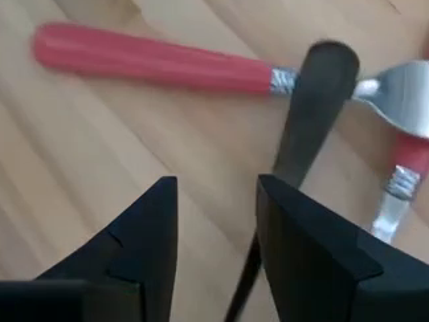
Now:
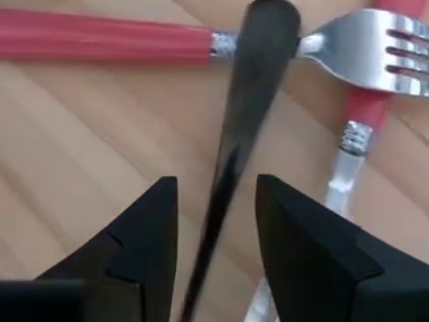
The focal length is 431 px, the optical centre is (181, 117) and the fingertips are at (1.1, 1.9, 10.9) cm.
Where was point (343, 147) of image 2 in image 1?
[389, 190]
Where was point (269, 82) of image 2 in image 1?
[323, 120]
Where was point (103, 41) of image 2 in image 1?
[168, 66]
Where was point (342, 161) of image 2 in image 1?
[387, 203]
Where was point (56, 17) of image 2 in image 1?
[123, 38]
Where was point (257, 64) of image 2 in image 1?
[313, 102]
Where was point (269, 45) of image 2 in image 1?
[326, 85]
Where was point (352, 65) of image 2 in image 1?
[405, 112]
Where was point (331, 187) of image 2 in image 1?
[375, 226]
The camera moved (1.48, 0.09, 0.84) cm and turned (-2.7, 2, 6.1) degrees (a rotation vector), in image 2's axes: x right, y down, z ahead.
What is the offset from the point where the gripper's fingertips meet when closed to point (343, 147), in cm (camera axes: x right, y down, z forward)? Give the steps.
In image 1: (389, 190)
Lens distortion: small
Corrected for the turn = (389, 190) rotated by (2.7, -2, -6.1) degrees = (375, 147)
Shift in x = 375 - 343 = 32 px
Pixels from centre = 375 - 181 = 194 px
Depth = (focal length * move right - pixels from centre * move ahead) / shift = (431 * 1.48 - 194 * 0.84) / 32 = (637.88 - 162.96) / 32 = 474.92 / 32 = 14.8 cm
Right of the camera = (x - centre x) * depth / focal length = (343 - 181) * 14.8 / 431 = 5.6 cm
Down from the camera = (y - centre y) * depth / focal length = (147 - 117) * 14.8 / 431 = 1.0 cm
Offset = (right, down, depth) - fingertips = (5.6, 1.0, 14.8) - (1.1, 1.9, 10.9) = (4.5, -0.9, 3.9) cm
Is that point where the fingertips would close? no
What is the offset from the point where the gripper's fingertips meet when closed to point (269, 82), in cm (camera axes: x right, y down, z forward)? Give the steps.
In image 1: (323, 120)
Lens distortion: small
Corrected for the turn = (323, 120) rotated by (2.7, -2, -6.1) degrees = (305, 86)
Shift in x = 305 - 269 = 36 px
Pixels from centre = 305 - 181 = 124 px
Depth = (focal length * move right - pixels from centre * move ahead) / shift = (431 * 1.48 - 124 * 0.84) / 36 = (637.88 - 104.16) / 36 = 533.72 / 36 = 14.8 cm
Right of the camera = (x - centre x) * depth / focal length = (269 - 181) * 14.8 / 431 = 3.0 cm
Down from the camera = (y - centre y) * depth / focal length = (82 - 117) * 14.8 / 431 = -1.2 cm
Offset = (right, down, depth) - fingertips = (3.0, -1.2, 14.8) - (1.1, 1.9, 10.9) = (1.9, -3.1, 3.9) cm
Is that point where the fingertips would close? no
